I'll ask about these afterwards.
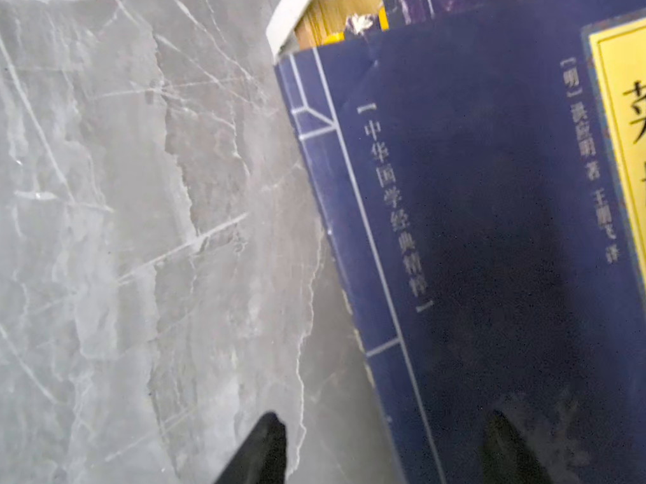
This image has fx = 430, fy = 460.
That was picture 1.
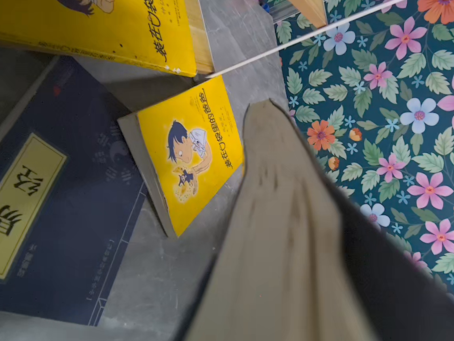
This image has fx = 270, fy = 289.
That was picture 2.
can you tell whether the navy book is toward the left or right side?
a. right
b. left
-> b
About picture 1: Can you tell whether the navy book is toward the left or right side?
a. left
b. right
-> b
